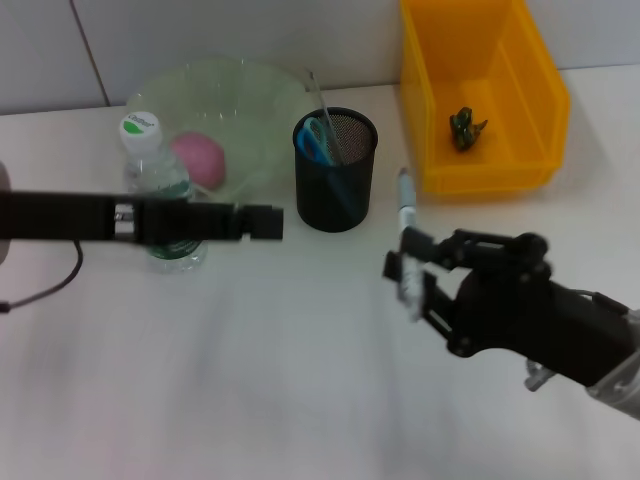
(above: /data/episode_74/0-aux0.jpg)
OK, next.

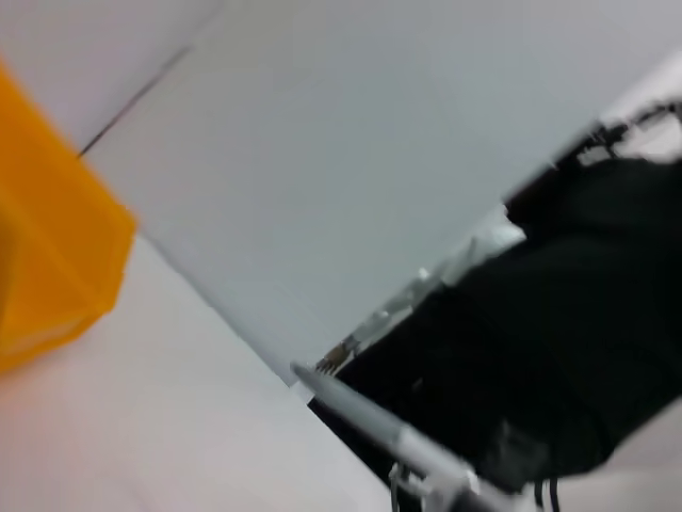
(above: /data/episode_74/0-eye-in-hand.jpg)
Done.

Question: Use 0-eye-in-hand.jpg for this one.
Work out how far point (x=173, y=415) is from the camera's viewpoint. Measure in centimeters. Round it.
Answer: approximately 55 centimetres

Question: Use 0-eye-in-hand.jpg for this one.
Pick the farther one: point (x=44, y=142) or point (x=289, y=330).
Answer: point (x=289, y=330)

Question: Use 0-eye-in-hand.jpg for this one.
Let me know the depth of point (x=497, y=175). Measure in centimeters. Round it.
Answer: approximately 77 centimetres

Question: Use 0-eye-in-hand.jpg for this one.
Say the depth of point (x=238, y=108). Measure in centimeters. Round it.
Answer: approximately 81 centimetres

